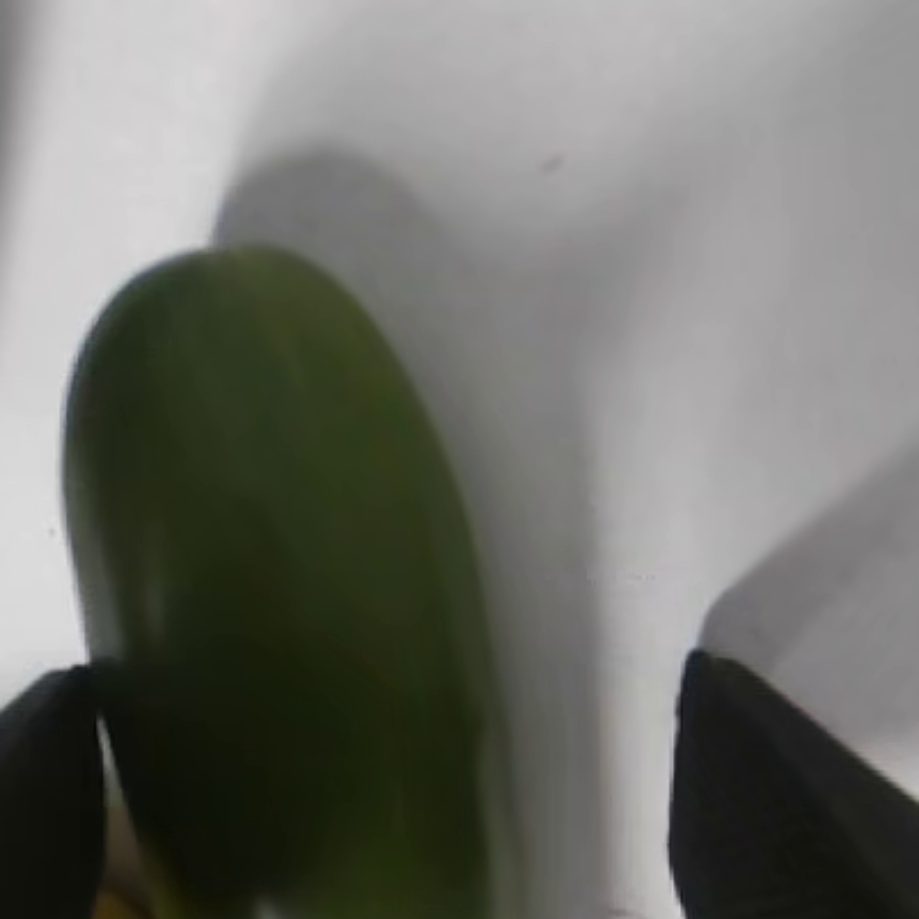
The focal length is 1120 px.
**Shift the hand to face the cucumber at (269, 537): how much over and up or down? Answer in mm. Roughly is fine.**
left 10 mm and up 29 mm

